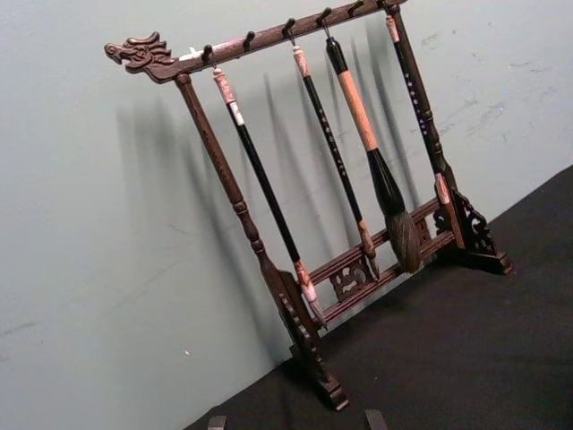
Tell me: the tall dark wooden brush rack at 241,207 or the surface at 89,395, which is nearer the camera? the tall dark wooden brush rack at 241,207
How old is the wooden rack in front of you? I can't tell the rack's age from a photo.
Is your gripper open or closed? It's open.
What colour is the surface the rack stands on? The surface under the rack is black.
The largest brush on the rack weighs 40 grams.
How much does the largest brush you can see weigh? 40 grams.
